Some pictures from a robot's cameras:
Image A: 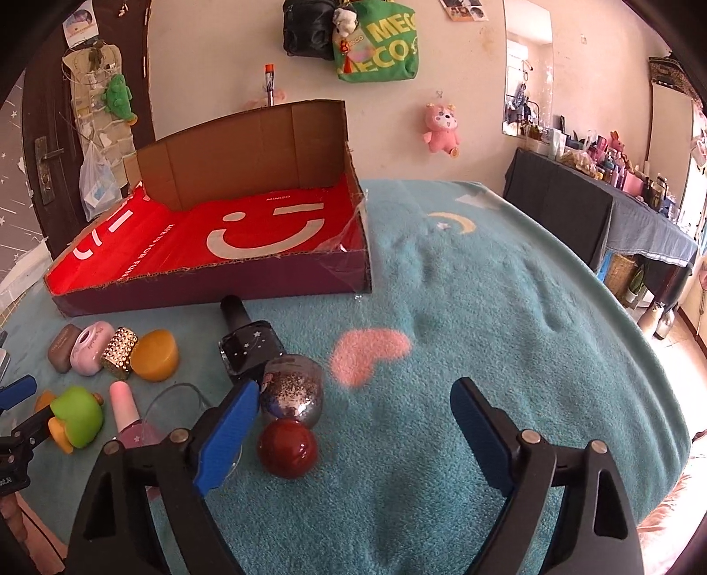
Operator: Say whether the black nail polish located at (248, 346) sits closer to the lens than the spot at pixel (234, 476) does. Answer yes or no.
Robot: no
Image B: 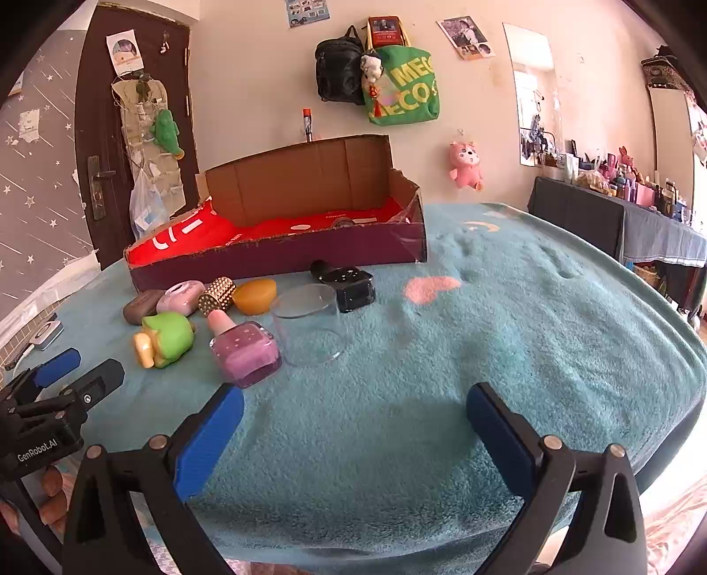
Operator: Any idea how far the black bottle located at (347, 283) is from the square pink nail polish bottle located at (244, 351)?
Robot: 8.6cm
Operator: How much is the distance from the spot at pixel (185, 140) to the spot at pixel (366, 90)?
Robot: 98.4cm
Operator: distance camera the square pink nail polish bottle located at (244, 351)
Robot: 13.7cm
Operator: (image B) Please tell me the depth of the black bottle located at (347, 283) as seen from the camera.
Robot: 18.9cm
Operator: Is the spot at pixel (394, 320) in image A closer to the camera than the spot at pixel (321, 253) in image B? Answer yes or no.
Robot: yes
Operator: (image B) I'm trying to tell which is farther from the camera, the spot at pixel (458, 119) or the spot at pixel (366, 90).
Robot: the spot at pixel (458, 119)
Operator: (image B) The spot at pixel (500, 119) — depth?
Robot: 96.4cm
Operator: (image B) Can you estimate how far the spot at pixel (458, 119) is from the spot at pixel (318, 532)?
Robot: 145.2cm
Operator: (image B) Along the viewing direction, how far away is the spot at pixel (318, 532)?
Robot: 6.9cm
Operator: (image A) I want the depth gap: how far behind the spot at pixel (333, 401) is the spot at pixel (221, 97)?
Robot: 72.9cm
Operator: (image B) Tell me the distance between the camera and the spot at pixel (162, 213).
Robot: 87.9cm
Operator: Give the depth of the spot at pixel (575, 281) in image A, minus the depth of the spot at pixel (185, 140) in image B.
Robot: -84.6cm
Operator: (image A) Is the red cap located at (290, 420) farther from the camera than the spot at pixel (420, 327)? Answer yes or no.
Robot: no
